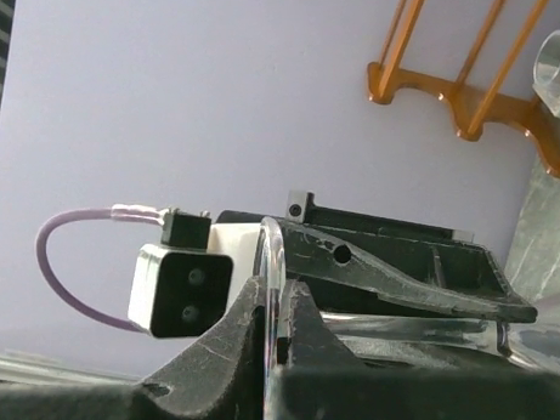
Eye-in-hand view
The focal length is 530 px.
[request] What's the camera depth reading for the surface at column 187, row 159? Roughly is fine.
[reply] 87 cm
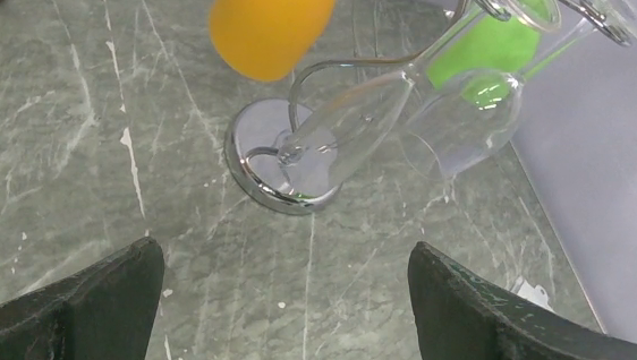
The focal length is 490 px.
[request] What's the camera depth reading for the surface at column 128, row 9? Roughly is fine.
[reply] 57 cm
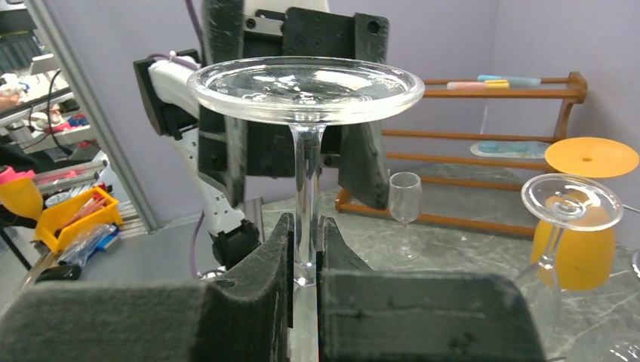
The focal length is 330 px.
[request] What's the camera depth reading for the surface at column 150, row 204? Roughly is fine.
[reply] 88 cm
